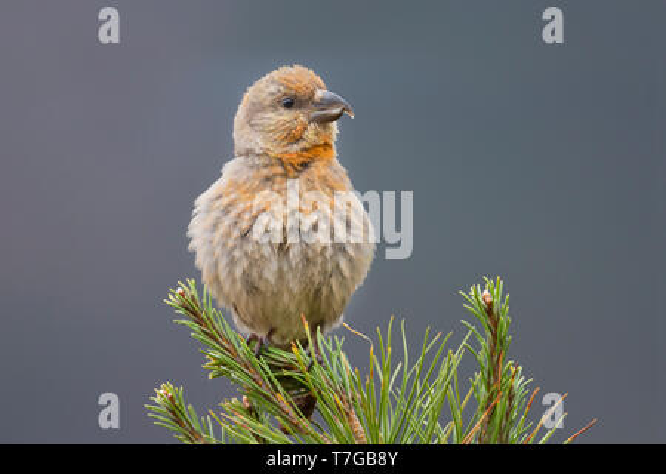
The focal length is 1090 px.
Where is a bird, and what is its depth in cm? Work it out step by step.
Position in the image: (292, 214)
Edge pixels: (280, 347), (292, 65)
Size in the image = sqrt((292 - 280)**2 + (347 - 65)**2) = 282 px
Actual size ~ 11.5 cm
Depth = focal length * actual size / size in the image = 1090 * 11.5 / 282 = 44.5 cm
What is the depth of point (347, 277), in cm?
44.2
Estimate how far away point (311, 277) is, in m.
0.435
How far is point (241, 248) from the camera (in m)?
0.434
